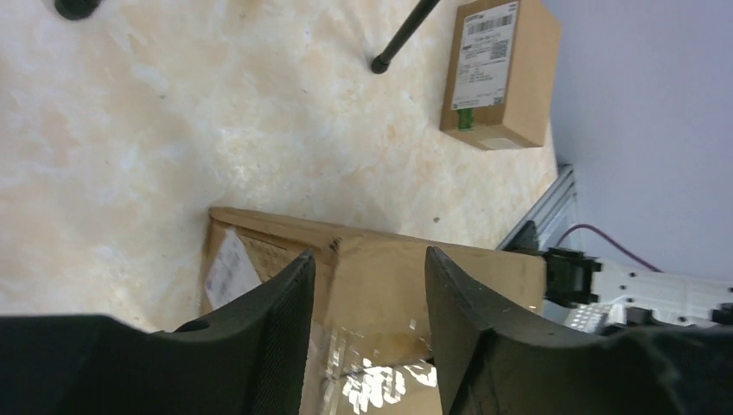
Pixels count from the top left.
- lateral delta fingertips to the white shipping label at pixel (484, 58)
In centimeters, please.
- Right: 14.2 cm.
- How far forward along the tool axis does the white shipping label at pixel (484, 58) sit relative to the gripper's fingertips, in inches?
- Roughly 14.6 in.
